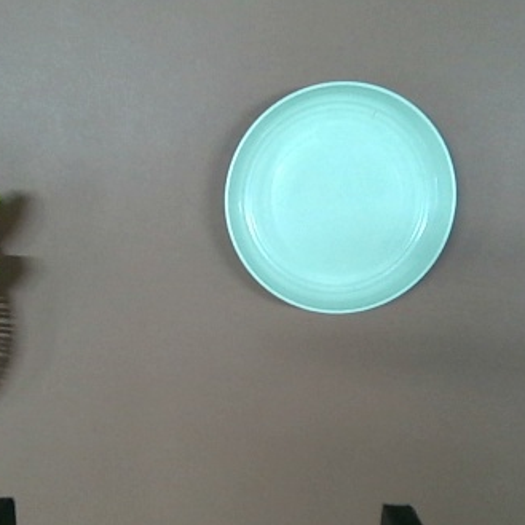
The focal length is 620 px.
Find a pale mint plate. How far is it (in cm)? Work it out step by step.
Position in the image: (340, 182)
Edges: (225, 197), (455, 197)
Size in the image = 455 - 225 = 230 px
Real size: about 19.8 cm
Depth = focal length * real size / size in the image = 620 * 19.8 / 230 = 53.4 cm
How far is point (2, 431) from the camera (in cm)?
62.4
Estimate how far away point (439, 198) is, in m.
0.54
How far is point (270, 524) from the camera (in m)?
0.63
